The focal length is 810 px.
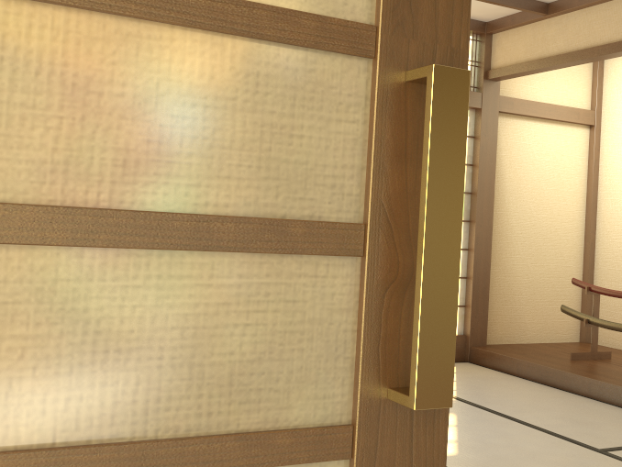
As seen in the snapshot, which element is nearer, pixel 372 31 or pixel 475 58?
pixel 372 31

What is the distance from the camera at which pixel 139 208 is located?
2.14ft

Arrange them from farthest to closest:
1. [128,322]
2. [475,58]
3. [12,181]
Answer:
1. [475,58]
2. [128,322]
3. [12,181]

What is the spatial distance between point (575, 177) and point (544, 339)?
1565mm

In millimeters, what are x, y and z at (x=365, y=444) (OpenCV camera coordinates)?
(49, 188, 735)

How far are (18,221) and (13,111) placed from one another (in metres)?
0.08

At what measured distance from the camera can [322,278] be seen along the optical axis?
72cm

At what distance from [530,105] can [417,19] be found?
6875 millimetres

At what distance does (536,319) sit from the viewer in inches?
294

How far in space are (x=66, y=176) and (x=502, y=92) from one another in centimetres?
697

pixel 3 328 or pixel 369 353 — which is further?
pixel 369 353

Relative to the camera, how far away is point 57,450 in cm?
63

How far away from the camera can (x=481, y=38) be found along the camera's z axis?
7086 millimetres

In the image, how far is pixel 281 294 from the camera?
706 millimetres

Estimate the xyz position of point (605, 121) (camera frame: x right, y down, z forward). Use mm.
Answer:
(2824, -1073, 7602)

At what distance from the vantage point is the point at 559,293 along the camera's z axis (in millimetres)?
7586

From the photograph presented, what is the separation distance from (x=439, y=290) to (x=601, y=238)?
7.38 metres

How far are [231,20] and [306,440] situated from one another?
363 millimetres

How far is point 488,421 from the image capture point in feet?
16.0

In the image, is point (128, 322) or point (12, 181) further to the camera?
point (128, 322)

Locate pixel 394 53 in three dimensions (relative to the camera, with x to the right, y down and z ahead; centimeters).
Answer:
(8, -16, 73)

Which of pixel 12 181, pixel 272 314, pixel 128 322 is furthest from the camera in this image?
pixel 272 314

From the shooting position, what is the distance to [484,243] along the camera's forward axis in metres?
7.10
